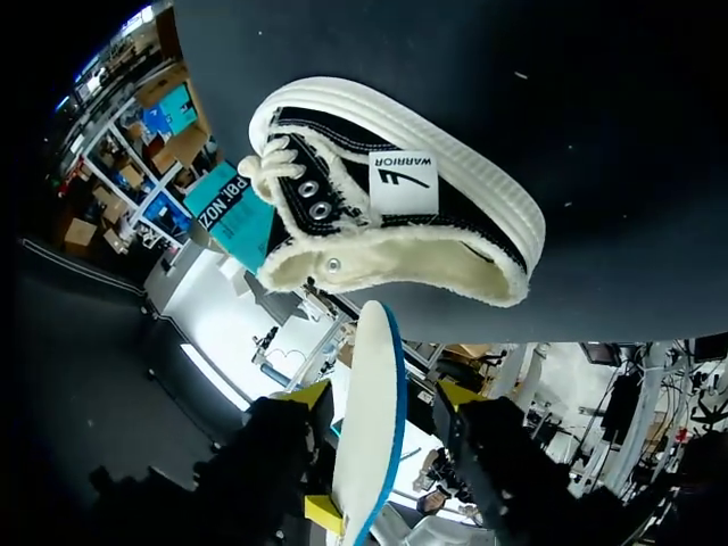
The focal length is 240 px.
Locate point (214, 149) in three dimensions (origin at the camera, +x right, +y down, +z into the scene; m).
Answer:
(-1.746, -1.484, 1.747)

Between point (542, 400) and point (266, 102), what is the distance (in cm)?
377.0

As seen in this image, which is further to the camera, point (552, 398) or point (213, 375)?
point (213, 375)

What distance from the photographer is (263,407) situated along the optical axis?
0.07m

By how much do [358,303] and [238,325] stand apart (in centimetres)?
314.0

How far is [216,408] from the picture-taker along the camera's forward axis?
2626mm

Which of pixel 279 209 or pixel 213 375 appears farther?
pixel 213 375

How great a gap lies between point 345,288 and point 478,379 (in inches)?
103.83

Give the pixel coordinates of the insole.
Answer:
(369, 421)

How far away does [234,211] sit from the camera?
41.9 cm

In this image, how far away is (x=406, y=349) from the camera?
144.2 centimetres

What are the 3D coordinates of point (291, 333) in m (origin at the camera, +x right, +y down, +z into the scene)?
(-1.217, 0.608, 3.124)

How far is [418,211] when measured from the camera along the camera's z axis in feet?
0.36

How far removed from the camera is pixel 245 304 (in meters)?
3.18

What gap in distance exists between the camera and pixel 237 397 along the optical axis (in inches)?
112.20

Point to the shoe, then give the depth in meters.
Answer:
[341,203], 0.110 meters

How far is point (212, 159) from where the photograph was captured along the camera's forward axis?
1.98 metres

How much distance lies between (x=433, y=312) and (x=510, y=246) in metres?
0.28

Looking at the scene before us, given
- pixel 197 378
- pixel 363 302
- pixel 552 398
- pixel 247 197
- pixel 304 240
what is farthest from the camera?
pixel 197 378
